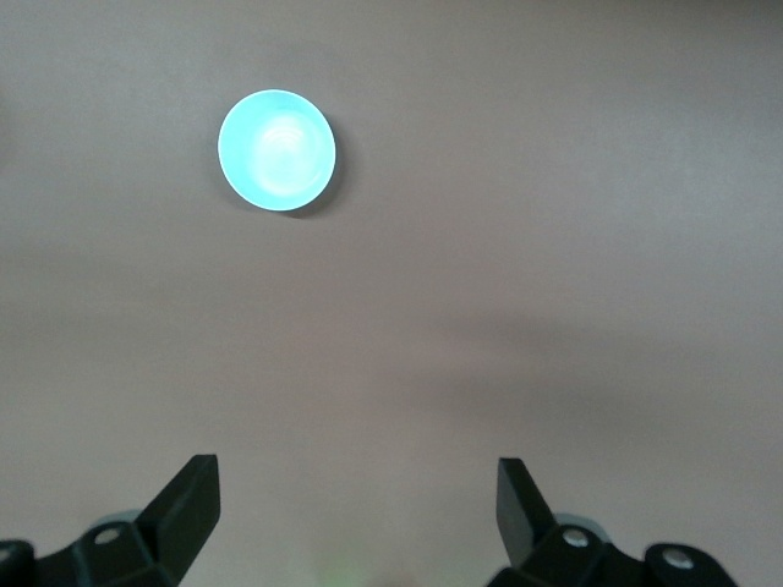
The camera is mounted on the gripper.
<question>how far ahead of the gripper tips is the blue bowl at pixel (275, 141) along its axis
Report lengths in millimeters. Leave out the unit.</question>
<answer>382</answer>
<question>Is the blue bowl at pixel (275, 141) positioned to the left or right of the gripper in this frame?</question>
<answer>left</answer>
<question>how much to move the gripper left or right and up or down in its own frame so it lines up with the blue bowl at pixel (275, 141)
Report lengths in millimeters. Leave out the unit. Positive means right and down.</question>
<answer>(-116, -187)</answer>
